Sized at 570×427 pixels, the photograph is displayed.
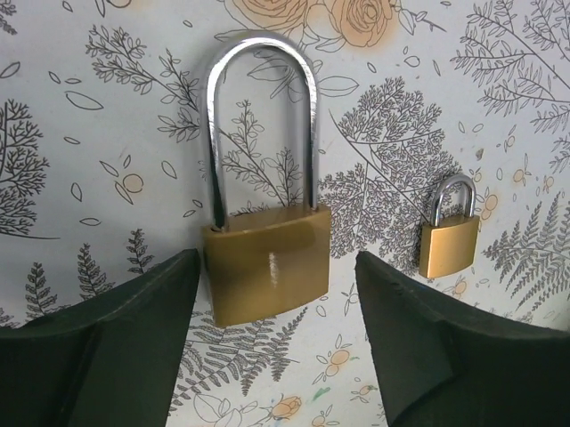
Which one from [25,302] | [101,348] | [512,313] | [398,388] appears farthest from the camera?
[512,313]

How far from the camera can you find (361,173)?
6.63 inches

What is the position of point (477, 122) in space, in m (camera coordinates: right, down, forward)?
(0.107, -0.051, 0.185)

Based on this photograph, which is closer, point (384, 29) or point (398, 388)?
point (398, 388)

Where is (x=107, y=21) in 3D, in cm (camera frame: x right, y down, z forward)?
(-5.5, -6.3, 11.1)

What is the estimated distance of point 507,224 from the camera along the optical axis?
8.90 inches

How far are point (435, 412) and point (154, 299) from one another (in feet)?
0.256

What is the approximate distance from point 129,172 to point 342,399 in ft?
0.635

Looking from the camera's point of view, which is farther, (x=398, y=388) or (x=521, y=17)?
(x=521, y=17)

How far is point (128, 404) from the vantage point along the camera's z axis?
86 mm

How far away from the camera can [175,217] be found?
0.466ft

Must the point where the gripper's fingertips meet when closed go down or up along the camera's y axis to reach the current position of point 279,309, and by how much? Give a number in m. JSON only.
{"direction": "down", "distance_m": 0.023}

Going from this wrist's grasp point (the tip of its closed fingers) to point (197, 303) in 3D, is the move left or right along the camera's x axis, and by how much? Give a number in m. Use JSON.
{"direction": "left", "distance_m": 0.036}

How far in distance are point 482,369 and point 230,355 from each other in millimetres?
141

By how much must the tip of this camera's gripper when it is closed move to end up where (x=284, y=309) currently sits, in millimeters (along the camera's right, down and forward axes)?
(4, 23, 6)

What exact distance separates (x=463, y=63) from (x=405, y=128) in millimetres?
43

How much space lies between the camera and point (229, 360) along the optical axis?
179 millimetres

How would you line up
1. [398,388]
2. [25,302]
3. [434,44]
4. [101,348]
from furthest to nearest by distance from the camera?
1. [434,44]
2. [25,302]
3. [398,388]
4. [101,348]

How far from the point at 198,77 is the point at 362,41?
7.1 cm

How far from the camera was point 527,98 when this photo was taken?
193mm

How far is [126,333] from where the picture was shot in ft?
0.278

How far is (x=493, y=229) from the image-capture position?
0.222 m

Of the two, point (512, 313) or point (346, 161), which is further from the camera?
point (512, 313)

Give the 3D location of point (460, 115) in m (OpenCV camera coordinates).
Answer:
(0.094, -0.052, 0.179)

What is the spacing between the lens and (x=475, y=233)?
7.84 inches

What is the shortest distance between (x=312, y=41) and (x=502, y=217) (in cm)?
17.1

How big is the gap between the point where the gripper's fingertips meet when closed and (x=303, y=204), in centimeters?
2.9
